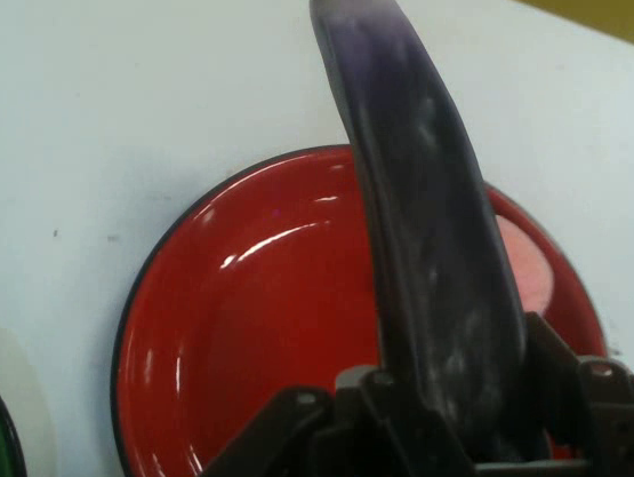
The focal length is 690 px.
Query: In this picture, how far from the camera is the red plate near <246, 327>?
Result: 36.9 centimetres.
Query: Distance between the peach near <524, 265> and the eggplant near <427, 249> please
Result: 20.2 centimetres.
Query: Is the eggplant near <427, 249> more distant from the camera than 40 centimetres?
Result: No.
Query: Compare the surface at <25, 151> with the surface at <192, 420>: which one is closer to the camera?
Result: The surface at <192, 420>.
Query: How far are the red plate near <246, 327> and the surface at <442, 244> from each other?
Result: 21.7 centimetres.
